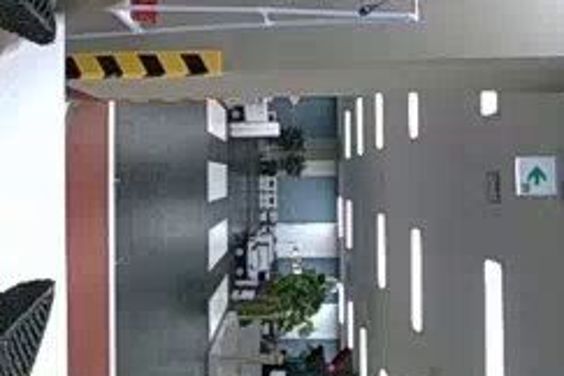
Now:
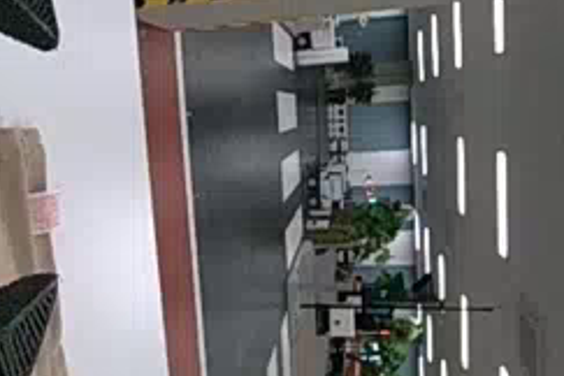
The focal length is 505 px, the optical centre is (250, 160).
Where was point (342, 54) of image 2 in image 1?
[273, 128]
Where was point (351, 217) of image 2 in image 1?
[277, 288]
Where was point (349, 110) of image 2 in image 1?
[279, 182]
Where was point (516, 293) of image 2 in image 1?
[429, 367]
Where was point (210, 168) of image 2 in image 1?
[135, 234]
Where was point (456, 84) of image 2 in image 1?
[377, 163]
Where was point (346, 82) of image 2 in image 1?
[278, 154]
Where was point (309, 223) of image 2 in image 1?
[235, 294]
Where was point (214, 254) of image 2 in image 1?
[133, 322]
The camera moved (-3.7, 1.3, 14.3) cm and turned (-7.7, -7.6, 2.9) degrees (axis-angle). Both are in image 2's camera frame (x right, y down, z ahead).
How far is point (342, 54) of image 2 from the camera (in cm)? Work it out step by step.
Match in image 1: (273, 128)
Lens distortion: small
With the camera's turn undone = (273, 128) rotated by (7.7, 7.6, -2.9) degrees = (339, 55)
Parallax in x = 339 - 342 = -3 px, too small to triangulate
Depth: about 897.6 cm
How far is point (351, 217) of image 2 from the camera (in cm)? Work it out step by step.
Match in image 1: (277, 288)
Lens distortion: small
With the camera's turn undone = (277, 288) rotated by (7.7, 7.6, -2.9) degrees = (348, 216)
Parallax in x = 348 - 351 = -3 px, too small to triangulate
Depth: about 930.9 cm
